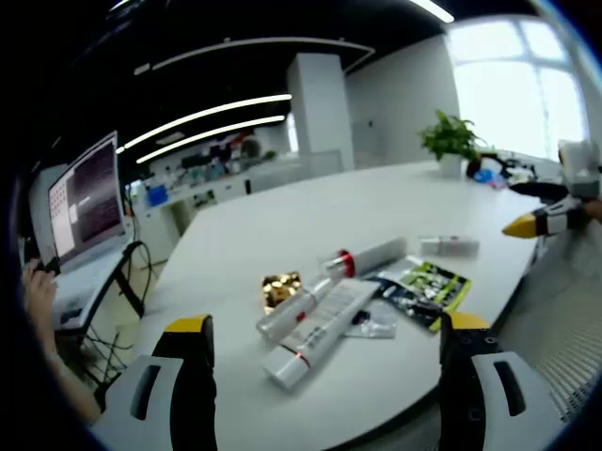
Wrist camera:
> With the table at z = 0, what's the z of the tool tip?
The drop is 4.2 inches.
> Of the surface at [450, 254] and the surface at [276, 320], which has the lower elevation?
It's the surface at [450, 254].
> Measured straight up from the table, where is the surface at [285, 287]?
It's 0.7 inches up.
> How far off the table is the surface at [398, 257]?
It's 0.0 inches up.
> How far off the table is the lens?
It's 8.0 inches up.
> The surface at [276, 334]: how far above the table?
Its height is 0.7 inches.
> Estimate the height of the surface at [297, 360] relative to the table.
Its height is 1.1 inches.
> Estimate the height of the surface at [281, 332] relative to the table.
It's 0.6 inches up.
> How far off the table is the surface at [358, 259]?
Its height is 1.1 inches.
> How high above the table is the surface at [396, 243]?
It's 1.2 inches up.
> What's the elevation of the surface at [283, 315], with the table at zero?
It's 1.0 inches up.
